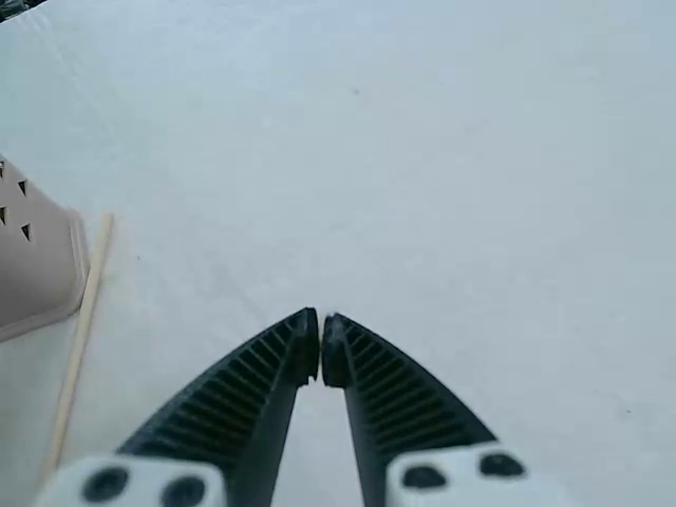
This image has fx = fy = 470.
- What's the extra depth of point (95, 174) beyond point (307, 317)? Reply in plain English.
- Something like 16.1cm.
- Distance from camera: which is greater, point (606, 386) or point (176, 119)? Reply in plain English.
- The more distant is point (176, 119).
- From the camera's point of view, which is nearer: point (92, 117) or point (588, 375)? Reply in plain English.
- point (588, 375)
- Point (470, 133) is how far from the camera? Reply in plain English.
- I'd say 28.3cm.
- Estimate the true distance between point (92, 117) and point (588, 375). Reply in plain English.
- Approximately 32.5cm.
